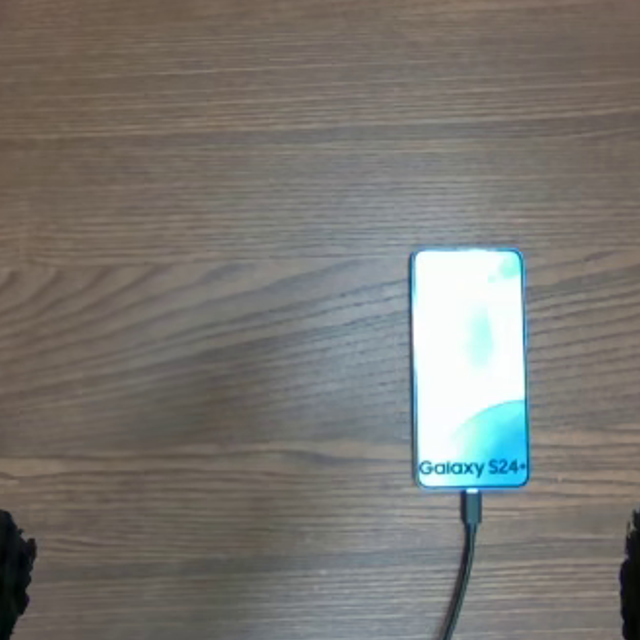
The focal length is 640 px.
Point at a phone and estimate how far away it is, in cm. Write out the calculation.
Position in the image: (469, 281)
Edges: (467, 248), (471, 486)
Size in pixels = sqrt((471 - 467)**2 + (486 - 248)**2) = 238 px
Physical size ~ 15.5 cm
Distance from the camera = focal length * physical size / size in pixels = 640 * 15.5 / 238 = 41.7 cm
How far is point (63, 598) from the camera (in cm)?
40.0
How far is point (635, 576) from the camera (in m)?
0.097
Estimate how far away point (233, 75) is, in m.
0.436
